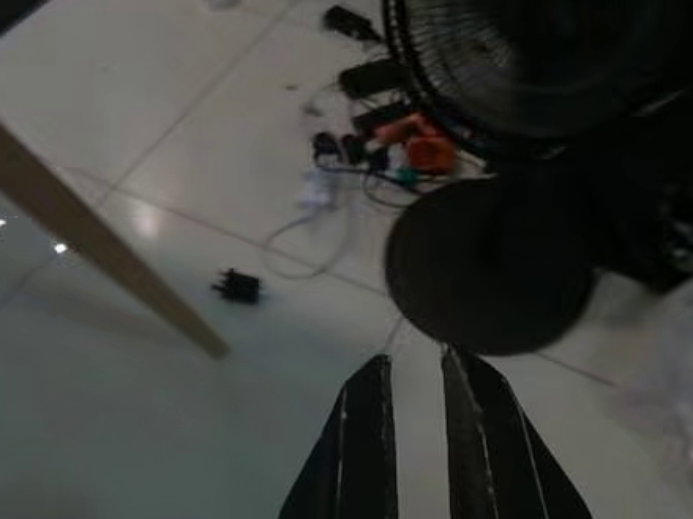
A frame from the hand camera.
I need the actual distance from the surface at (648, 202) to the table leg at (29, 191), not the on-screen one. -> 89.8 cm.
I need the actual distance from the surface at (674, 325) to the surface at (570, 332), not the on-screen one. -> 15.0 cm.
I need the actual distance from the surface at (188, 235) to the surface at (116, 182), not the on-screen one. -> 18.7 cm.
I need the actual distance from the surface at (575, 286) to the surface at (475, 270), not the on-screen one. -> 14.9 cm.
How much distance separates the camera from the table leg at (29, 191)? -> 56.7 cm.
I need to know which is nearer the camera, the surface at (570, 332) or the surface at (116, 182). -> The surface at (570, 332).
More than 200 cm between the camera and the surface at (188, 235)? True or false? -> False.
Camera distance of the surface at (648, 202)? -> 103.9 cm.
